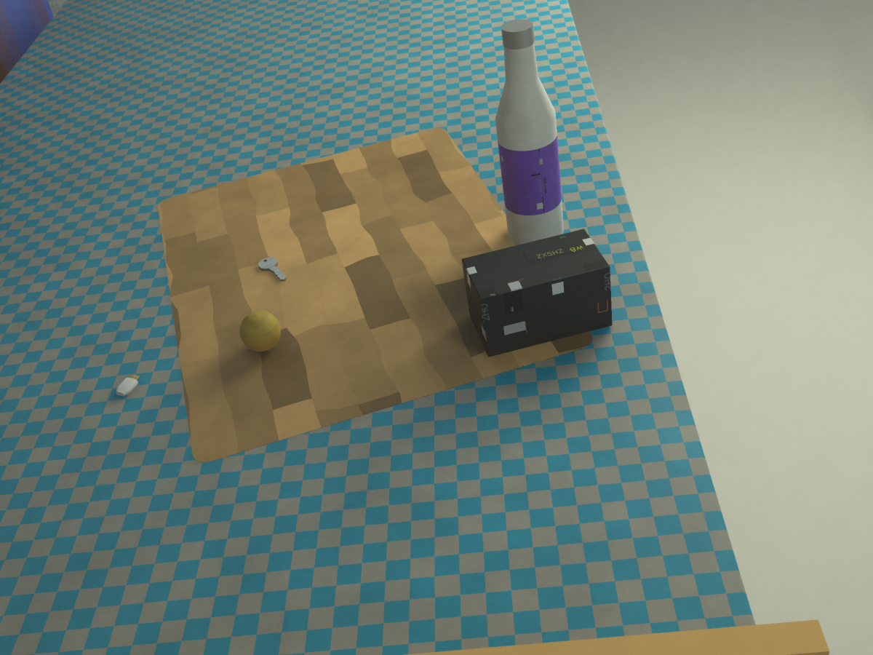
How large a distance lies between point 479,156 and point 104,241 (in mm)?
463

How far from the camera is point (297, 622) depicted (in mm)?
720

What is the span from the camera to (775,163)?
241.0cm

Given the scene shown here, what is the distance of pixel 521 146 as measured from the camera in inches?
38.63

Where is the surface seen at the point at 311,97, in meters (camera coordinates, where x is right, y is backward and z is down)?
(-0.179, -1.430, -0.329)

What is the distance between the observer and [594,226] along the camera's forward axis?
1069 millimetres

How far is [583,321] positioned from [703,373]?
1014mm

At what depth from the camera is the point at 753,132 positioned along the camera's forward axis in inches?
99.99

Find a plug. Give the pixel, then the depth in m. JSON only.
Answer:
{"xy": [127, 386], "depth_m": 0.952}

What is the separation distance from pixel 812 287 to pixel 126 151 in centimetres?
136.4

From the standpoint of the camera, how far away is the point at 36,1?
231.0 centimetres

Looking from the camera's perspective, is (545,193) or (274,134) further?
(274,134)

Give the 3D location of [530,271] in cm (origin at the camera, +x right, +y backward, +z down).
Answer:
(8.5, -90.2, -5.1)

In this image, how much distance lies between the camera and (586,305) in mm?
912

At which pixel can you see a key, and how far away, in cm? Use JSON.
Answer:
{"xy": [271, 267], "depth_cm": 108.8}

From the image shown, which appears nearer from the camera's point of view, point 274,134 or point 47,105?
point 274,134

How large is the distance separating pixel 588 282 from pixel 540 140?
16.8 centimetres

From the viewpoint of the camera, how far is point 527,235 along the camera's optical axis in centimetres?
104.6

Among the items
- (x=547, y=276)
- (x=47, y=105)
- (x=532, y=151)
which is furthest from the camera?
(x=47, y=105)
